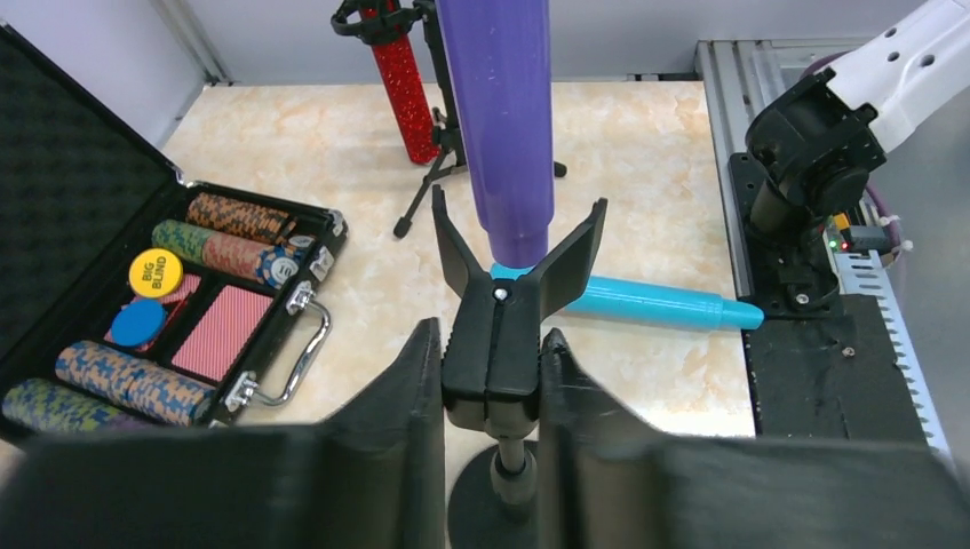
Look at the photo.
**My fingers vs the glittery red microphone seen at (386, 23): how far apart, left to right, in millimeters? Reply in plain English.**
To line the gripper up with the glittery red microphone seen at (386, 23), it needs to move 98mm left.

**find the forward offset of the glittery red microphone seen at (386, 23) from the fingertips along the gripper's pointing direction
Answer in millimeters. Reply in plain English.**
Measured along the approach axis, the fingertips are short of the glittery red microphone seen at (386, 23) by 380mm.

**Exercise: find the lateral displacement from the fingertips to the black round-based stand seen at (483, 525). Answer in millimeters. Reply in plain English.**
For the fingers to line up with the black round-based stand seen at (483, 525), the hand should shift 7mm left.

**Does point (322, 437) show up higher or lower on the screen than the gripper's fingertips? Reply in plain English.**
In the camera image, point (322, 437) appears lower than the gripper's fingertips.

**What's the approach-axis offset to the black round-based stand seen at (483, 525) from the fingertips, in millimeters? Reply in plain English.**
The approach-axis offset between the TCP and the black round-based stand seen at (483, 525) is 10mm.

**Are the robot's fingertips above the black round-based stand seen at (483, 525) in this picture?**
Yes.

